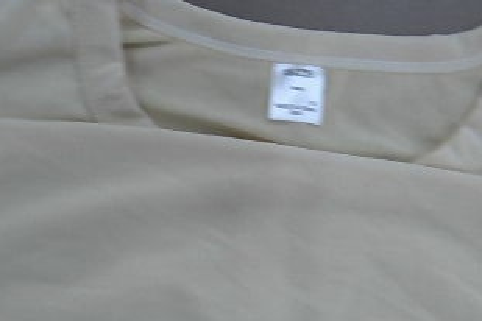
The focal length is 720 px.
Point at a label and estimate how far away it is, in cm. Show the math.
Position in the image: (298, 84)
Edges: (294, 120), (300, 66)
Apparent size = √((300 - 294)² + (120 - 66)²) = 54 px
Actual size ≈ 2.3 cm
Distance = focal length × actual size / apparent size = 720 × 2.3 / 54 = 30.7 cm
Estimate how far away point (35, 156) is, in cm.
28.6
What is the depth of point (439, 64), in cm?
29.5
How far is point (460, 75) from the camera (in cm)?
29.4
